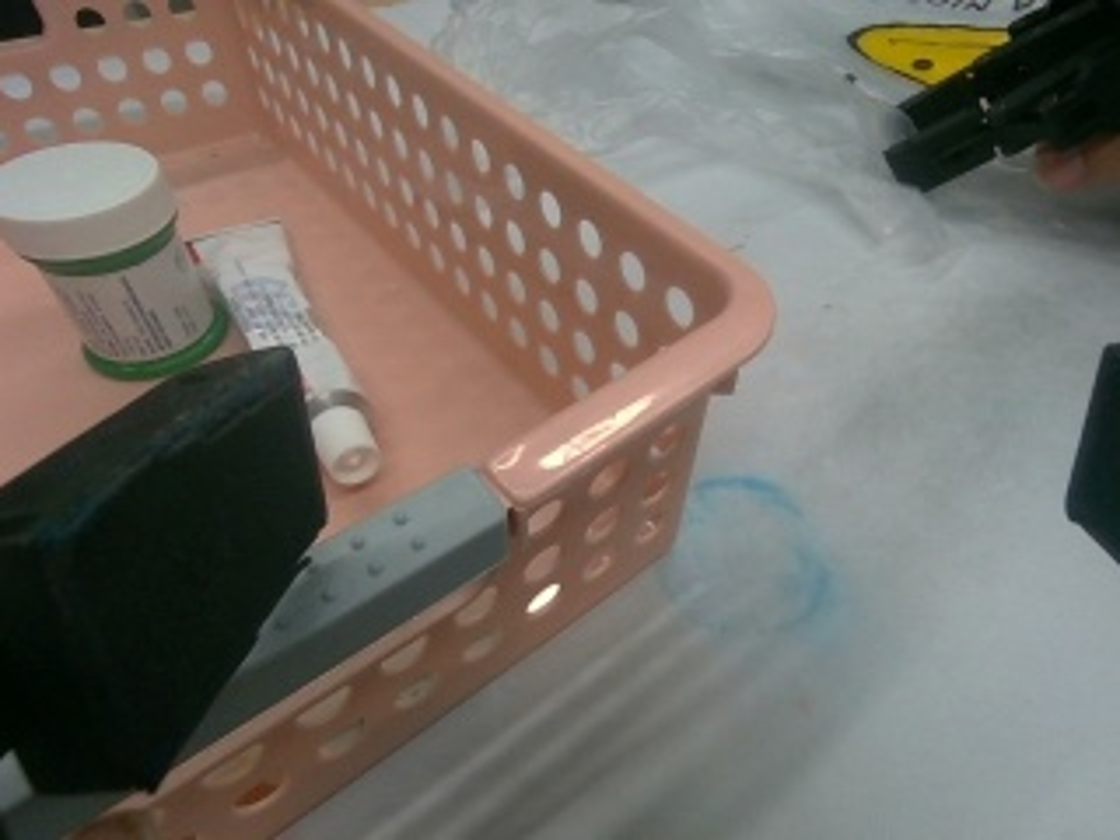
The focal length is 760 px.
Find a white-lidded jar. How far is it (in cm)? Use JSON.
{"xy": [78, 201], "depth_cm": 18.8}
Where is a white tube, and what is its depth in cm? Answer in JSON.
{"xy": [243, 253], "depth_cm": 24.7}
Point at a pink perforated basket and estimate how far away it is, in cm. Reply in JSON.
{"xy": [540, 320], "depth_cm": 20.4}
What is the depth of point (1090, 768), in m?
0.168
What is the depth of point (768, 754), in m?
0.166
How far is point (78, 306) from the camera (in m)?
0.203
